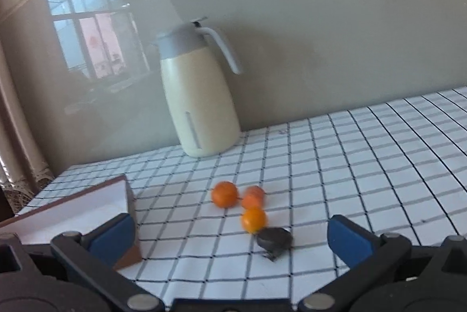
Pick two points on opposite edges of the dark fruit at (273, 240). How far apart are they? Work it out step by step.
Actual size ≈ 3.4 cm
Endpoints: (262, 248), (289, 231)
Size in the image = √((289 - 262)² + (248 - 231)²) = 32 px
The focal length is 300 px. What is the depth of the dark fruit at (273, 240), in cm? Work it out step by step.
Distance from the camera = focal length · actual size / size in the image = 300 · 3.4 / 32 = 31.9 cm
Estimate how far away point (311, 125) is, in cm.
61.2
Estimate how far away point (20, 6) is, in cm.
66.4
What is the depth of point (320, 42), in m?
0.59
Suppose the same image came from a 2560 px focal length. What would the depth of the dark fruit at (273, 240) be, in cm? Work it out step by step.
Distance from the camera = focal length · actual size / size in the image = 2560 · 3.4 / 32 = 272.0 cm
